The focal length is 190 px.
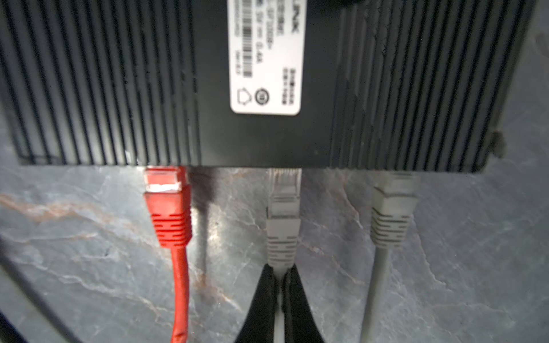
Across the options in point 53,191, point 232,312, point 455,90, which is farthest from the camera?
point 232,312

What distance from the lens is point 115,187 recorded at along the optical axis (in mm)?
86

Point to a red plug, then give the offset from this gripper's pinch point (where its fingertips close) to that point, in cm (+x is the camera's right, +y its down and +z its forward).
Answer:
(169, 208), offset (-3.8, -3.6, -2.5)

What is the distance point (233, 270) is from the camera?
0.100m

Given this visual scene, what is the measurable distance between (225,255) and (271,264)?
28 mm

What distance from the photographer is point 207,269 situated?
0.099 meters

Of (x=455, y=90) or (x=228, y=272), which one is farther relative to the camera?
(x=228, y=272)

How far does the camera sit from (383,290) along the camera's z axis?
107 millimetres

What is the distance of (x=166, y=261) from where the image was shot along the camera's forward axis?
9.7 cm

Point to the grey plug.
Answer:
(282, 226)

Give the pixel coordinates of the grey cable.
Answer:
[279,322]

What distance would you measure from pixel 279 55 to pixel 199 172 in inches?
2.29

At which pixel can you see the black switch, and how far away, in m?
(119, 89), 0.052 m

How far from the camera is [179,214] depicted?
0.071m

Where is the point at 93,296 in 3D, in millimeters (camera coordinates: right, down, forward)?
(-95, 64, 100)

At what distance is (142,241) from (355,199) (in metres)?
0.105

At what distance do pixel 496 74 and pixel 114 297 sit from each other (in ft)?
0.579

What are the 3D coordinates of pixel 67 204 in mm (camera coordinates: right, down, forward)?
(-95, 17, 87)

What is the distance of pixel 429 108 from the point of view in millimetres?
54

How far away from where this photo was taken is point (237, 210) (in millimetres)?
91

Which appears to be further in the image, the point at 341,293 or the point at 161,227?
the point at 341,293
